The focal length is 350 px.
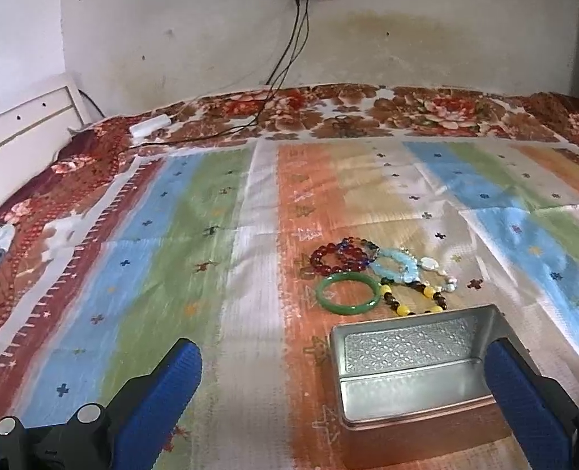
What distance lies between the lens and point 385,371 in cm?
28.1

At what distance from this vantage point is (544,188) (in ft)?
1.951

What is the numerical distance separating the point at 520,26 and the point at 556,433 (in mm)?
1466

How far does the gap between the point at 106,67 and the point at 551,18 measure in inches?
68.89

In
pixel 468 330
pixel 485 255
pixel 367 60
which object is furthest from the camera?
pixel 367 60

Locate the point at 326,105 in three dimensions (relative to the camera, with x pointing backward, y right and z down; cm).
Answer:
(-106.9, 11.0, -42.0)

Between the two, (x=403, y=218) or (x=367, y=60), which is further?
(x=367, y=60)

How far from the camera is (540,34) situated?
933 millimetres

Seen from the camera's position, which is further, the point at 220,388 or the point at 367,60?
the point at 367,60

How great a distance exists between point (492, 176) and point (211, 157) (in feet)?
2.153

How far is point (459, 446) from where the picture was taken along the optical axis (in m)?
0.199

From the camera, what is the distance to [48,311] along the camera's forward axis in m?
0.386

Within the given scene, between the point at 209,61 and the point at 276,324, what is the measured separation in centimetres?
105.7

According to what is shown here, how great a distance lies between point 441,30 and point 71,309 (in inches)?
51.30

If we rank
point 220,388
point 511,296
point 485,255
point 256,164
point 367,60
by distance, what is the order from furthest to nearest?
point 367,60 → point 256,164 → point 485,255 → point 511,296 → point 220,388

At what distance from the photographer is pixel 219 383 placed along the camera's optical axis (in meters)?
0.289

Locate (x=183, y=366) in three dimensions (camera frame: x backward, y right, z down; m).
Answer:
(-0.101, -0.034, 0.041)

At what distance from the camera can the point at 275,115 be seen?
41.00 inches

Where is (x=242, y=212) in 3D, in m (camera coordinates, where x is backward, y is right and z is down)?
(-0.576, -0.079, -0.038)

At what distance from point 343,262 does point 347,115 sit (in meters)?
0.717

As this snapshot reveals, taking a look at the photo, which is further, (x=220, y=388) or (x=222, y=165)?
(x=222, y=165)

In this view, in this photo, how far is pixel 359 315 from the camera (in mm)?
356

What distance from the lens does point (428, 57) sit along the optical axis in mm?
1054
